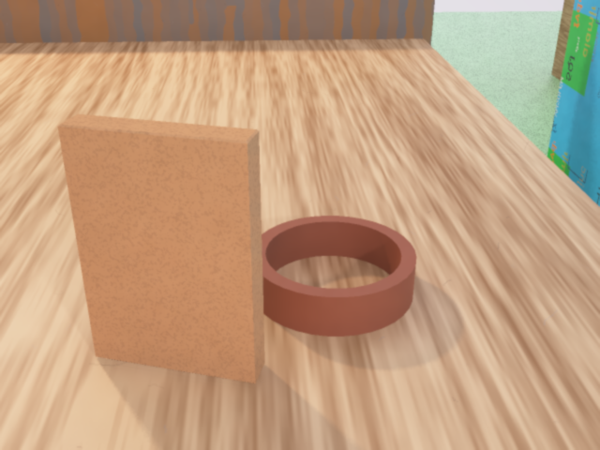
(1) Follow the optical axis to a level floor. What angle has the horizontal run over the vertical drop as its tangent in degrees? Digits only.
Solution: 63
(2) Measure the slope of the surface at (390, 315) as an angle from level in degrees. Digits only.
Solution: 90
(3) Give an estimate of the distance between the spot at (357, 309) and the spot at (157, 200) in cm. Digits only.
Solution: 12.0
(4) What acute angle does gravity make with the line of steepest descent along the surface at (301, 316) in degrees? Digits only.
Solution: 0
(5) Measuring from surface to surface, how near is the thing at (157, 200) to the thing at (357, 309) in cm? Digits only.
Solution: 3.1
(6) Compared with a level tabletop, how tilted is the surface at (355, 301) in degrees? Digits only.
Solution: 88
